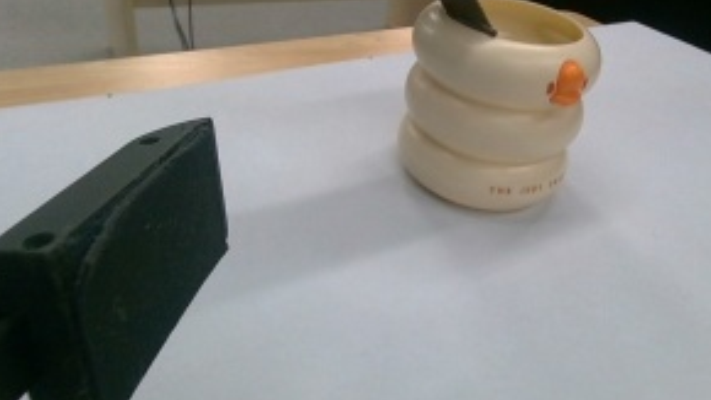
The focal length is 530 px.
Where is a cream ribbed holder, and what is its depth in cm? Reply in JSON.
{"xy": [496, 87], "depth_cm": 25.8}
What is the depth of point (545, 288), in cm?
26.1
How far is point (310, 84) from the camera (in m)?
0.41
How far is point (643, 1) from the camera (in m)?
1.38
